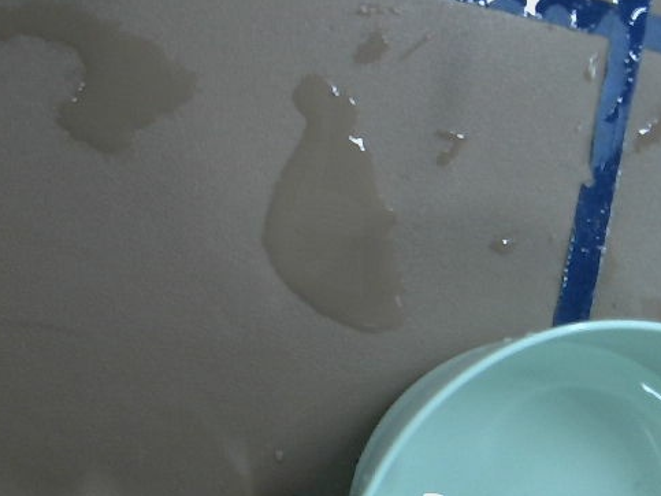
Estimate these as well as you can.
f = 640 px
1. Hey, which is nearer the camera, the surface at (29,348) or the surface at (637,173)?
(A) the surface at (637,173) (B) the surface at (29,348)
B
2. Which is at less depth: the surface at (634,229) or the surface at (67,170)?
(A) the surface at (67,170) (B) the surface at (634,229)
A
3. How distant is the surface at (67,170) from the surface at (634,229)?
(A) 6 centimeters (B) 15 centimeters (C) 10 centimeters
B
4. I'd like the distance from the camera to the surface at (314,121).
(A) 26 centimeters (B) 17 centimeters
B
5. The surface at (314,121) to the surface at (29,348), how far?
(A) 9 centimeters (B) 6 centimeters
A
6. Estimate the distance that separates the surface at (637,173) and the surface at (118,495).
(A) 58 centimeters (B) 16 centimeters (C) 9 centimeters (D) 31 centimeters
B
7. Checking: how far is the surface at (118,495) from my camera right now?
(A) 16 centimeters (B) 24 centimeters
A
8. From where this photo was taken, how far away is the surface at (18,114)?
(A) 28 centimeters (B) 16 centimeters
B
